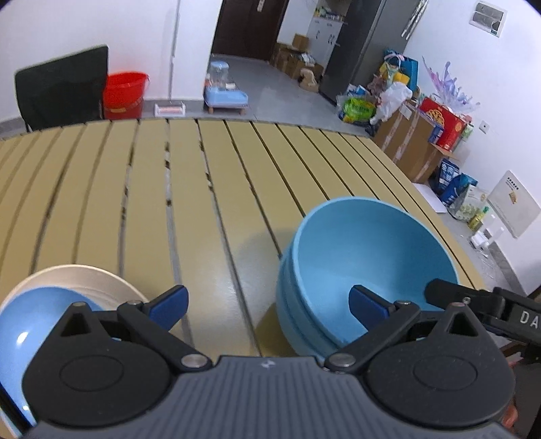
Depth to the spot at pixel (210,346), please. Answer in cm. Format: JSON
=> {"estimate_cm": 20.1}
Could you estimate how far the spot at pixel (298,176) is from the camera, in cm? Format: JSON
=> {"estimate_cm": 41.1}
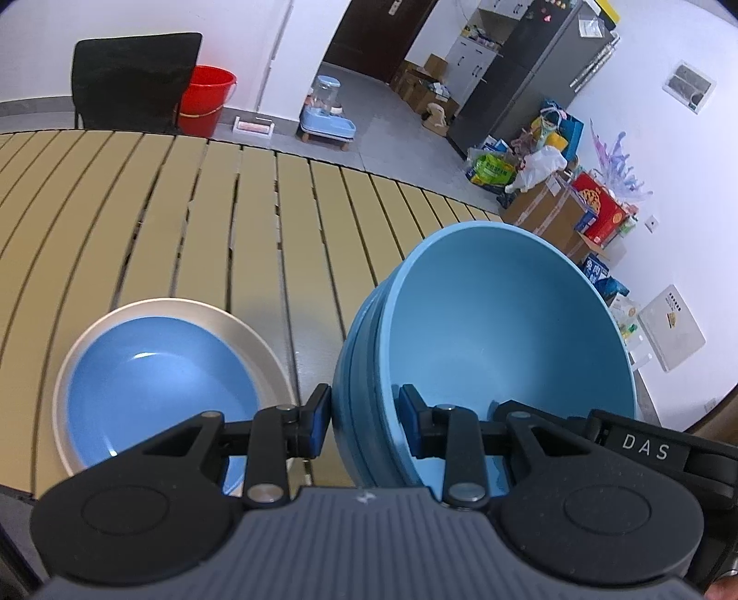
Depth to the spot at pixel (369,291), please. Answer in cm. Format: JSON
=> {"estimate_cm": 41.4}
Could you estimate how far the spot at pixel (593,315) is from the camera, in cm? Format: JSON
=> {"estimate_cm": 17.6}
